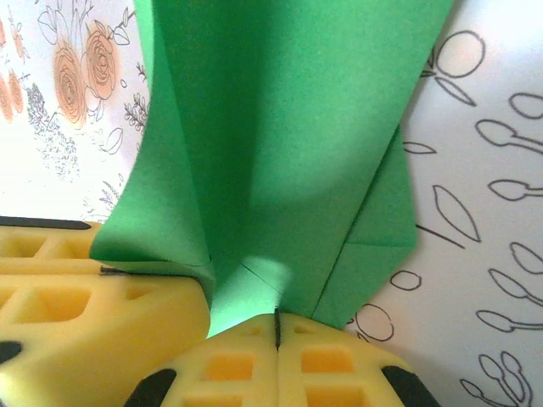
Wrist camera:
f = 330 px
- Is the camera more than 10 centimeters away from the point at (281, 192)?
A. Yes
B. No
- B
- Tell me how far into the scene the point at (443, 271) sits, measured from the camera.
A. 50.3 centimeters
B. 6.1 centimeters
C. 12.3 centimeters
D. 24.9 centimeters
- B
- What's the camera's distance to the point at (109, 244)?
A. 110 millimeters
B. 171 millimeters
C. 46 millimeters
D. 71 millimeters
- D
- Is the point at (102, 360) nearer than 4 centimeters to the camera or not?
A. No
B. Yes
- A
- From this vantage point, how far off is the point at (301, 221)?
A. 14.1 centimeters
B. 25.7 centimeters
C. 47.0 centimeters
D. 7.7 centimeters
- D
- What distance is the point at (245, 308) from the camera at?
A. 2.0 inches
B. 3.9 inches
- B
